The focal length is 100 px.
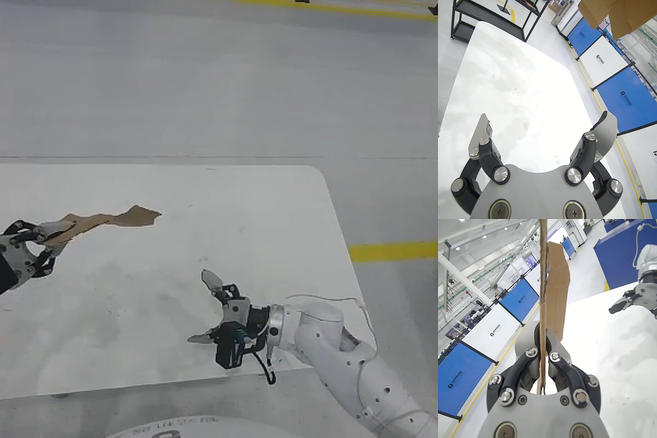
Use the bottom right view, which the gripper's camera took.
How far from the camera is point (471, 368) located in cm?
222.4

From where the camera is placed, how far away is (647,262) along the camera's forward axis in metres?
0.277

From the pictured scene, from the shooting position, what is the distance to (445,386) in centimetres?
180.6

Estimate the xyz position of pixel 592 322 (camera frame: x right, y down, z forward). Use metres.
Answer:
(0.252, -0.031, 0.572)

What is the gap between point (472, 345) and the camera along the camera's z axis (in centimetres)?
230.6

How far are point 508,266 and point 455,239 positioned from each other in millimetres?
3456

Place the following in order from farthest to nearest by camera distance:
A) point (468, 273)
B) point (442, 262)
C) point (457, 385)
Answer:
point (468, 273) → point (442, 262) → point (457, 385)

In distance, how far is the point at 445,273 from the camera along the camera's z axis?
10.331ft

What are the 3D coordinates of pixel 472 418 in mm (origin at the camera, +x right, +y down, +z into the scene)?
(-1452, 1743, 1657)

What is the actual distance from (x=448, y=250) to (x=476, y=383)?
3.721m

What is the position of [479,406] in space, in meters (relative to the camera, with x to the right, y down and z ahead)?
(-1.369, 1.567, 1.798)

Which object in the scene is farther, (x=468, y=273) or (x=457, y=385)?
(x=468, y=273)

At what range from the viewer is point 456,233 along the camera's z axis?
9.032ft

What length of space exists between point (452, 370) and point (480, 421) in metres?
1.236

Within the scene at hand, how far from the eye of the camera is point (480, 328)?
2.442m

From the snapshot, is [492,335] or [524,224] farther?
[524,224]

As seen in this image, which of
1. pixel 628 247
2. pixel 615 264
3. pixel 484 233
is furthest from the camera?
pixel 484 233

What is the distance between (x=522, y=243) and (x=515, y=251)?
73.3cm

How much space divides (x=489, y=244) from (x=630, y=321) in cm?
707.6

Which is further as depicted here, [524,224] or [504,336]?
[524,224]

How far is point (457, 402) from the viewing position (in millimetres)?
1893

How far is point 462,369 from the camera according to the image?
2.090 meters

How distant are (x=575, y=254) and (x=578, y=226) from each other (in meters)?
1.513
